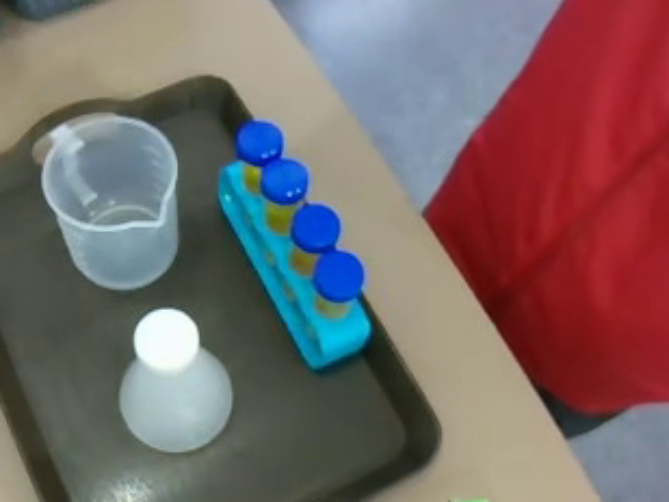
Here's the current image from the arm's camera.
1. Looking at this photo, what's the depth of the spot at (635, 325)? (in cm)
62.0 cm
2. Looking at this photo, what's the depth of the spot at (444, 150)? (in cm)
186.5 cm
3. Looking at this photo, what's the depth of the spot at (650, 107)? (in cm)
52.7 cm
